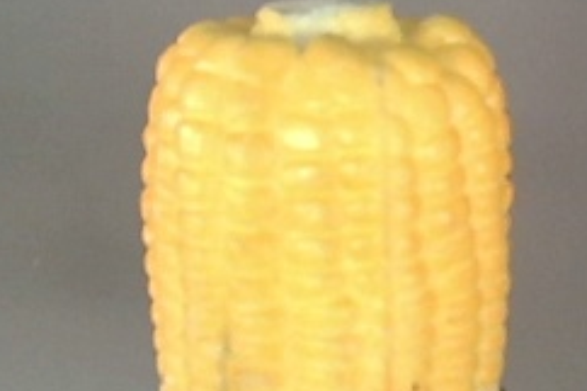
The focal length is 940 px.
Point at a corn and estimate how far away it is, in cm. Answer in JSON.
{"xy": [328, 190], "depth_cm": 11.1}
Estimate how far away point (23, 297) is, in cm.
44.1
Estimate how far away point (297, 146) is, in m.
0.11
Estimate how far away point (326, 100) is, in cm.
11.2
